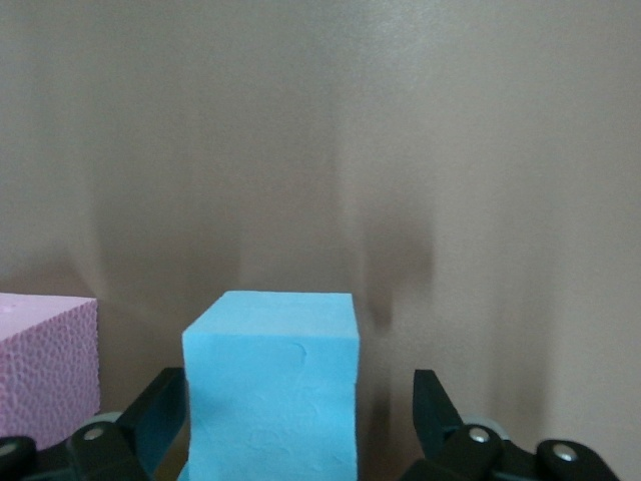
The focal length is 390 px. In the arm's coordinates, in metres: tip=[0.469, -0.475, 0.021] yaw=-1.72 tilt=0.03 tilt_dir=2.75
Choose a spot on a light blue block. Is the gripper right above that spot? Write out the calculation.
Light blue block: at (272, 356)
Spot straight below the gripper: (299, 391)
Error right in the picture: about -0.005 m
Error up in the picture: about 0.030 m
Picture right, in the arm's axes = (cos(yaw), sin(yaw)) = (cos(-1.72), sin(-1.72)) = (-0.149, -0.989)
Picture up, in the arm's axes = (-sin(yaw), cos(yaw)) = (0.989, -0.149)
Move = error right * picture right + error up * picture up = -0.005 * (-0.149, -0.989) + 0.030 * (0.989, -0.149) = (0.030, 0.000) m
Target = tip + move = (0.469, -0.475) + (0.030, 0.000) = (0.499, -0.475) m
Length of the move = sqrt(0.030^2 + 0.000^2) = 0.030 m
Lined up (within 0.02 m)? 0.030 >= 0.02, so no
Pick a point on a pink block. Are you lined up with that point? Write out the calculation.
Pink block: at (50, 388)
Spot straight below the gripper: (299, 391)
Error right in the picture: about -0.104 m
Error up in the picture: about 0.005 m
Picture right, in the arm's axes = (cos(yaw), sin(yaw)) = (cos(-1.72), sin(-1.72)) = (-0.149, -0.989)
Picture up, in the arm's axes = (-sin(yaw), cos(yaw)) = (0.989, -0.149)
Move = error right * picture right + error up * picture up = -0.104 * (-0.149, -0.989) + 0.005 * (0.989, -0.149) = (0.020, 0.102) m
Target = tip + move = (0.469, -0.475) + (0.020, 0.102) = (0.489, -0.373) m
Length of the move = sqrt(0.020^2 + 0.102^2) = 0.104 m
Lined up (within 0.02 m)? 0.104 >= 0.02, so no
